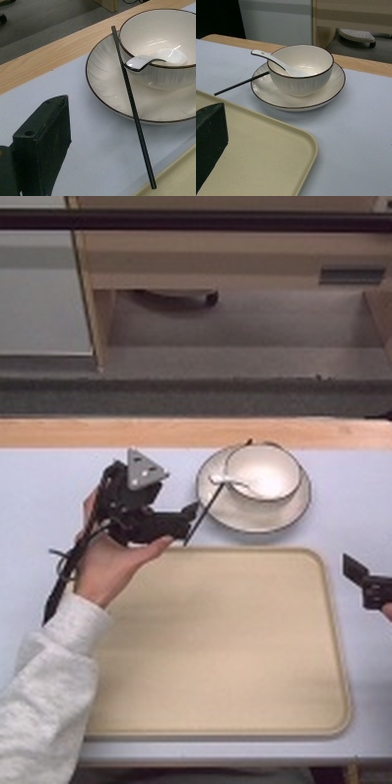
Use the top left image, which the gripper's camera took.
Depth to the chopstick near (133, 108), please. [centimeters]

21.6 cm

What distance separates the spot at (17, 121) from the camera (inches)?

10.7 in

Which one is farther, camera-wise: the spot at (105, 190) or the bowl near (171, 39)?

the bowl near (171, 39)

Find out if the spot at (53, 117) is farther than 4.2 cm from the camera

yes

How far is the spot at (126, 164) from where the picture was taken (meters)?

0.218 m

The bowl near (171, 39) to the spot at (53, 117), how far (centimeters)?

24.2 cm

